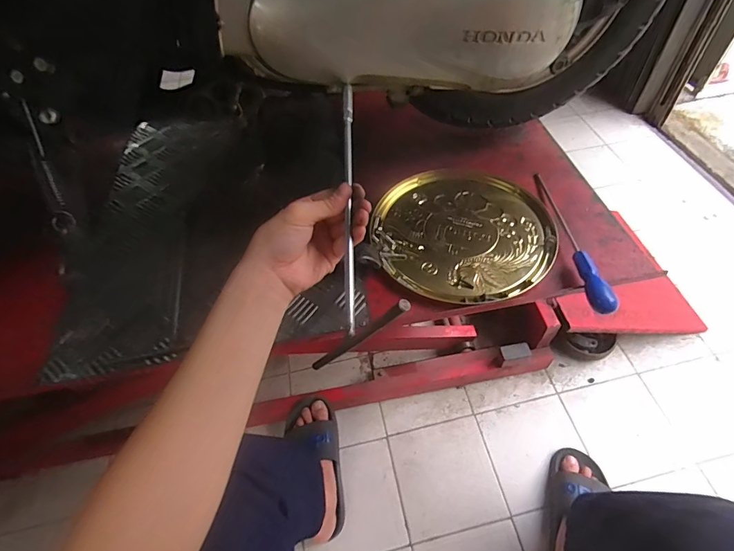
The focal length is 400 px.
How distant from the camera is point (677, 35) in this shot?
44.97 inches

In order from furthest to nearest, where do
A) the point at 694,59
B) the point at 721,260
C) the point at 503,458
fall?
the point at 694,59
the point at 721,260
the point at 503,458

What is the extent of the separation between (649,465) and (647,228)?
0.668 m

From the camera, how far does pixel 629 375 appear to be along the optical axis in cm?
87.3

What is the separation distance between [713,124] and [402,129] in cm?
136.8

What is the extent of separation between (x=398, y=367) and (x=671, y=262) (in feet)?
2.692

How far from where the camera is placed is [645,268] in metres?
0.504

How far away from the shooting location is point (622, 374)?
879 millimetres

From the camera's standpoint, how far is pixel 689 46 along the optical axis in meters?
1.148

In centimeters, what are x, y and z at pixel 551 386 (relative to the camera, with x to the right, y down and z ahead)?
(41.4, 25.0, 87.8)

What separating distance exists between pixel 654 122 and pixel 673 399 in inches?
40.41

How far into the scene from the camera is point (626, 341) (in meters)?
0.916

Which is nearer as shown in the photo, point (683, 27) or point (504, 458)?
point (504, 458)

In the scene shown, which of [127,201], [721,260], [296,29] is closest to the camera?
[296,29]

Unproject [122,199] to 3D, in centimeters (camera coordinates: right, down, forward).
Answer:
(-39.5, -12.3, 65.5)

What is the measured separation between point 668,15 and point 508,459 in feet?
4.341

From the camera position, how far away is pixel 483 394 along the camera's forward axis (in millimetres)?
886

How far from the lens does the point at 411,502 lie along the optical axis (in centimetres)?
77.2

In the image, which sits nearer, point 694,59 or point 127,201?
point 127,201

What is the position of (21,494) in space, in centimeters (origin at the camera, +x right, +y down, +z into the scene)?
(-67.5, 42.9, 81.0)

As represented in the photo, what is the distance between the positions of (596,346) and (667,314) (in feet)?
0.609

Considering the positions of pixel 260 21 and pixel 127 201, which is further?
pixel 127 201

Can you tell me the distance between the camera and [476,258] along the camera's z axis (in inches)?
21.23
